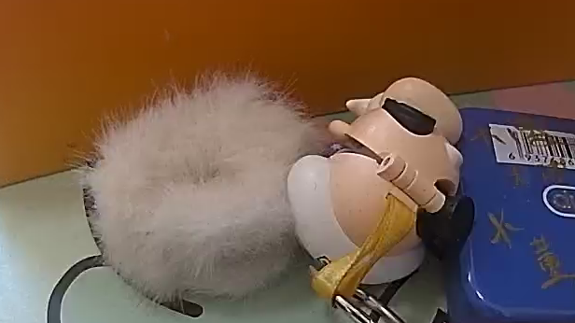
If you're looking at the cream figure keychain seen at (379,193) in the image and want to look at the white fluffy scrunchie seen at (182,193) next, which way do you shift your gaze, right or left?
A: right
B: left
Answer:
B
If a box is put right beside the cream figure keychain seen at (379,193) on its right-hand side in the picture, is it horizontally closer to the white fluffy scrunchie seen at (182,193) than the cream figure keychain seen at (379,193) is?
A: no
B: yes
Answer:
A
